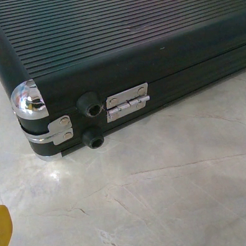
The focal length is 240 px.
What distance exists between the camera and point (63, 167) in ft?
0.57

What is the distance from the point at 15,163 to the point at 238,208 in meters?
0.15

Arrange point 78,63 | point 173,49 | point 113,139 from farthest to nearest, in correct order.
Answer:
1. point 113,139
2. point 173,49
3. point 78,63

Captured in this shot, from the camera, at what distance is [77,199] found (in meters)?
0.16

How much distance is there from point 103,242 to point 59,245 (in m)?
0.03

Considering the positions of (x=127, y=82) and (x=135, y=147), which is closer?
(x=127, y=82)

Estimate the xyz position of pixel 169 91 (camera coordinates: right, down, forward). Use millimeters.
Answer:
(38, -25, 194)

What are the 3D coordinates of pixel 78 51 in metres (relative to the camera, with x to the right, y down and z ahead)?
(-0.027, -0.044, 0.151)

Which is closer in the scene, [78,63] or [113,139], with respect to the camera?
[78,63]

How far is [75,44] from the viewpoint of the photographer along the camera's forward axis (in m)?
0.15

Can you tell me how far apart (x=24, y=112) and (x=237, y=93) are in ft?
0.62

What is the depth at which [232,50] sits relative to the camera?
0.20 meters

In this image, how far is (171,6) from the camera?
0.633 feet

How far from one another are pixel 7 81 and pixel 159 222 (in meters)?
0.12

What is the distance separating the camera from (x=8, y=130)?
0.637 ft

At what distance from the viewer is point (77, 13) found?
18.1 cm

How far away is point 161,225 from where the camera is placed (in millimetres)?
147
